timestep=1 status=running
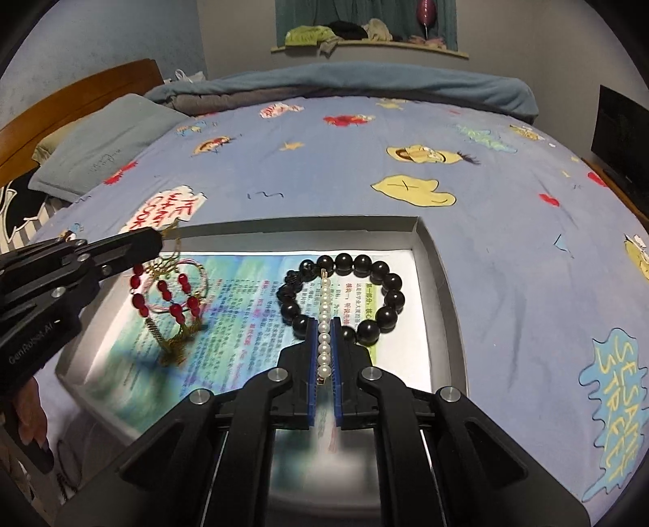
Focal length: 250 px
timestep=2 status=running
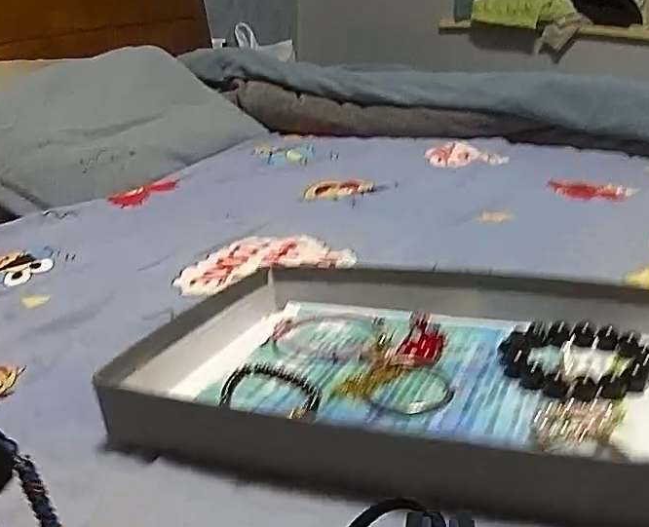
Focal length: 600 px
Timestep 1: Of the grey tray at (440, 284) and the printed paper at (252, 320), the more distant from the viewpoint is the printed paper.
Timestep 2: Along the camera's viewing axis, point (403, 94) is 129.2 centimeters out.
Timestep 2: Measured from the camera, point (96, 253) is 63.4 centimeters away.
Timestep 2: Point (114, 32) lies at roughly 158.1 centimeters from the camera.
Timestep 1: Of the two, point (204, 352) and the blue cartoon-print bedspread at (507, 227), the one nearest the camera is point (204, 352).
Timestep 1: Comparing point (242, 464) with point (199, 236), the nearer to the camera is point (242, 464).
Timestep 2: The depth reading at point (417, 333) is 37.0 centimeters.
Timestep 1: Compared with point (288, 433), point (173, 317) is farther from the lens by 6.8 centimeters.
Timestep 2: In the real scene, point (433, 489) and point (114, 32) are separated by 170.2 centimeters, point to point.
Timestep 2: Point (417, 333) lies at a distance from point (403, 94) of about 102.0 centimeters.
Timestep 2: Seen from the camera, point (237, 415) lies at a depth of 24.5 centimeters.
